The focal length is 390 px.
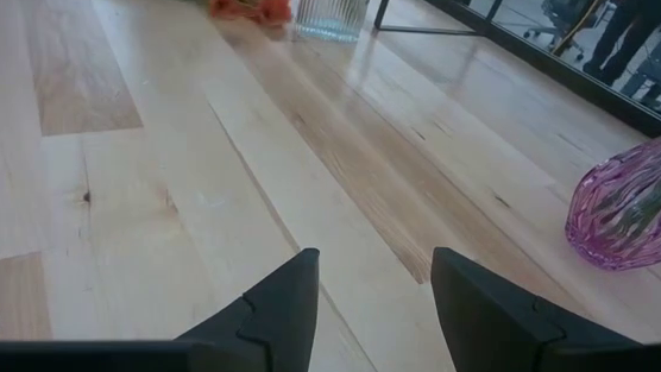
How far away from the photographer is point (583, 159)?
0.331m

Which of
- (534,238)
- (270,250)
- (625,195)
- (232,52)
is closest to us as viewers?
(270,250)

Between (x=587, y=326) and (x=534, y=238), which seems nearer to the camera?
(x=587, y=326)

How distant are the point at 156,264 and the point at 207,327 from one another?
105 mm

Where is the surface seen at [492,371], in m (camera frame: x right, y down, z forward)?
(0.031, 0.035, 0.072)

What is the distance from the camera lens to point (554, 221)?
0.248 m

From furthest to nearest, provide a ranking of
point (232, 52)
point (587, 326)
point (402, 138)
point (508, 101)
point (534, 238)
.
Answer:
point (508, 101), point (232, 52), point (402, 138), point (534, 238), point (587, 326)

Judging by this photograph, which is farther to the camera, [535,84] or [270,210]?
[535,84]

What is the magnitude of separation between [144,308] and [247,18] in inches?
12.42

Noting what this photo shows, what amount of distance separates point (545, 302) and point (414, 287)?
111 millimetres

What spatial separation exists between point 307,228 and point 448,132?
0.168 m

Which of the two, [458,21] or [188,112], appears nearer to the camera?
[188,112]

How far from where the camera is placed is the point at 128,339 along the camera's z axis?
0.131 meters

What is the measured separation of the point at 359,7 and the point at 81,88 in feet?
0.850

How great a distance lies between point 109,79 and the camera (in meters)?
0.245

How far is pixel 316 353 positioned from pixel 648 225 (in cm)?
18.4

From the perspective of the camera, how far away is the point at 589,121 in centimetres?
40.8

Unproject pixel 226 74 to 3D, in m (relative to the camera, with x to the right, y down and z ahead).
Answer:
(-0.076, -0.082, 0.286)

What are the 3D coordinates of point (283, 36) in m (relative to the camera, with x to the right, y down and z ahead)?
(-0.044, -0.141, 0.368)

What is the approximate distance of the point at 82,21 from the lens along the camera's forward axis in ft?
0.954

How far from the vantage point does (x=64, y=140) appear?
0.195m

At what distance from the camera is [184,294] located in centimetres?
14.8

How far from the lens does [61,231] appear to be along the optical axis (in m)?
0.156
